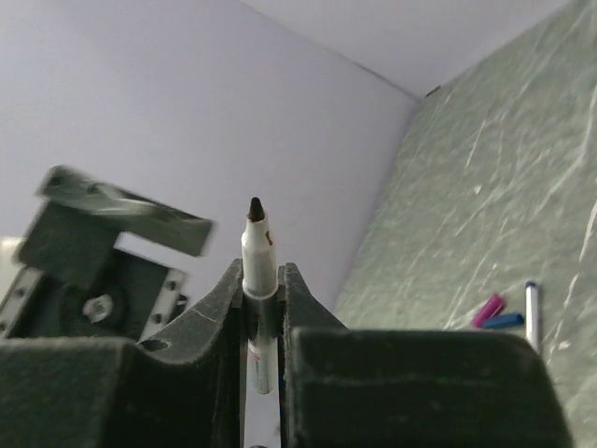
Q: Would shifting the gripper to the left, as the camera sees it, shrink its sideways misalignment with the small blue pen cap located at <506, 321>?
A: no
Q: If the small blue pen cap located at <506, 321> were pushed sideways toward the image's middle, would it go left or right?
A: left
